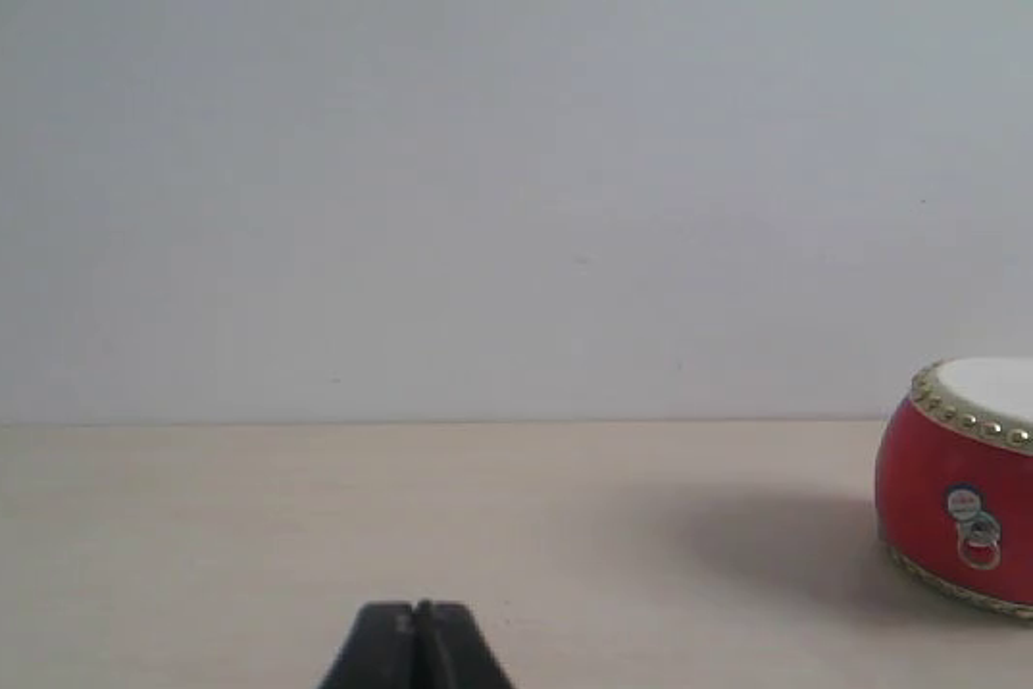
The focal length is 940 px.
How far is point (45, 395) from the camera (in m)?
0.685
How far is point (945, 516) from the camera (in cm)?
48.2
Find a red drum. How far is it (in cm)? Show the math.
Pixel: (953, 466)
Opposite edges: (954, 360), (954, 595)
Apparent size = 595 − 360 = 235 px
Actual size ≈ 12.8 cm
Depth = focal length × actual size ÷ apparent size = 940 × 12.8 ÷ 235 = 51.2 cm
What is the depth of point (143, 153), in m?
0.610
